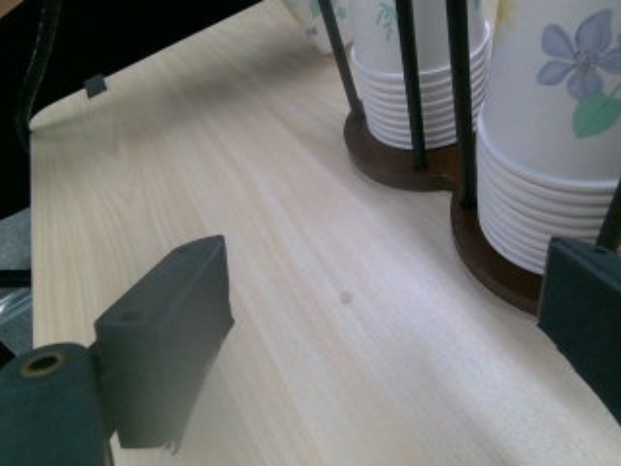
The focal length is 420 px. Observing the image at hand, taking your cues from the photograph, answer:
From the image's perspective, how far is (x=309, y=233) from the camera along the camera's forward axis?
0.230m

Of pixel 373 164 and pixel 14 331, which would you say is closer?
pixel 373 164

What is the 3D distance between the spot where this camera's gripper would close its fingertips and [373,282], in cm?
8.9

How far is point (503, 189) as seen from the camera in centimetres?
14.6

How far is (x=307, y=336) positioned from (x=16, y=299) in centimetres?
137.3

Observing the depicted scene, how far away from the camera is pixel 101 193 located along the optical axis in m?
0.319

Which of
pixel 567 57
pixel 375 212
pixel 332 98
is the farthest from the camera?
pixel 332 98

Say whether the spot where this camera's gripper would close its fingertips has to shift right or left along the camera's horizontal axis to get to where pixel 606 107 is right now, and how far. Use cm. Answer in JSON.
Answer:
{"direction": "right", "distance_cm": 6.0}

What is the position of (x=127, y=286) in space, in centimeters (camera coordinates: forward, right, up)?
(24.8, -10.3, -3.0)

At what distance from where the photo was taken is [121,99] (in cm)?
41.9

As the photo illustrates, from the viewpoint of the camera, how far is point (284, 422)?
16.9 cm

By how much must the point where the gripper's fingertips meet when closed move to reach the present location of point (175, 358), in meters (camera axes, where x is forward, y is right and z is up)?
(-0.038, -0.041, -0.015)

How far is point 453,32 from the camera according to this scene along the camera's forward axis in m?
0.132

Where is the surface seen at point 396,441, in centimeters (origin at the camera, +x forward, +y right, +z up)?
(15.1, 3.1, -7.6)

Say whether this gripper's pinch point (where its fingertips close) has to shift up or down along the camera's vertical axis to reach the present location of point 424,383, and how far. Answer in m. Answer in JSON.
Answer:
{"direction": "down", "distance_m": 0.052}

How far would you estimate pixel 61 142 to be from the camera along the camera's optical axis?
395mm

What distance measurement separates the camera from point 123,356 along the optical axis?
0.069m

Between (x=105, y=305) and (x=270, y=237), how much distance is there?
0.098 m

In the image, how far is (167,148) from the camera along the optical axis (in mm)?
333

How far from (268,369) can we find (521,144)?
135 millimetres

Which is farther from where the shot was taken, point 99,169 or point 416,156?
point 99,169

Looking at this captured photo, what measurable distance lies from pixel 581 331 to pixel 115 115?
16.30 inches

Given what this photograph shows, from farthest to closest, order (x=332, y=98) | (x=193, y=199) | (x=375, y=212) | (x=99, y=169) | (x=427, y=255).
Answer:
(x=99, y=169), (x=332, y=98), (x=193, y=199), (x=375, y=212), (x=427, y=255)

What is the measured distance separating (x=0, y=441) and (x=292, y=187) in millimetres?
216

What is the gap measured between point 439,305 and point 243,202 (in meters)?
0.138

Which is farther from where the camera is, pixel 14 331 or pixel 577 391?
pixel 14 331

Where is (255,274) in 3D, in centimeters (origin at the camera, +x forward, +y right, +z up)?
(22.4, -2.8, -2.2)
